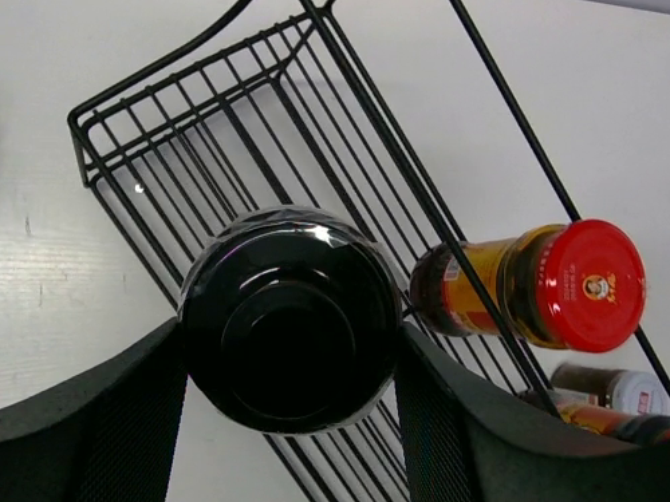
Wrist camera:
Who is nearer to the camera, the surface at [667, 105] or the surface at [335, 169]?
The surface at [335, 169]

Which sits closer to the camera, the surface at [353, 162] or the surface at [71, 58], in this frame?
The surface at [71, 58]

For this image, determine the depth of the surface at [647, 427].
0.308 m

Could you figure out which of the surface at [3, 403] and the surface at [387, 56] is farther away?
The surface at [387, 56]

